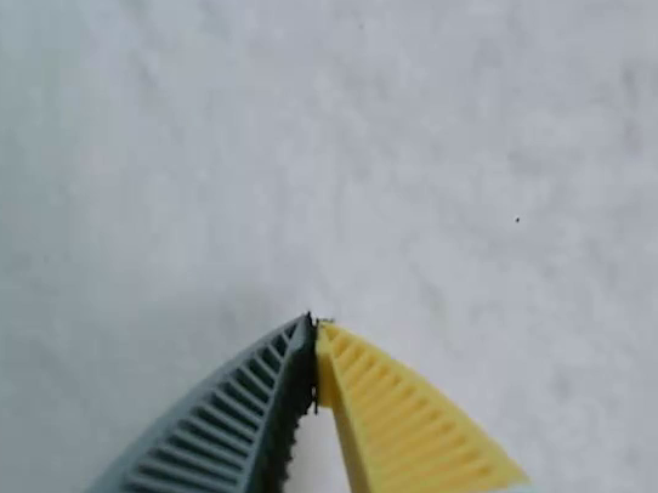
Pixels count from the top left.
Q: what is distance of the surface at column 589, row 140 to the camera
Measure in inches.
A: 5.6
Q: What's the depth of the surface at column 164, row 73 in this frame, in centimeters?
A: 15.7
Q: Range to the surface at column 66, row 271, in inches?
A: 5.9
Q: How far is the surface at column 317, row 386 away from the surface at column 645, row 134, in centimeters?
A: 10.8
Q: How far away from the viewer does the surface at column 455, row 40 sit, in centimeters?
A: 15.1
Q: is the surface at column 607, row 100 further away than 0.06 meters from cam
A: yes
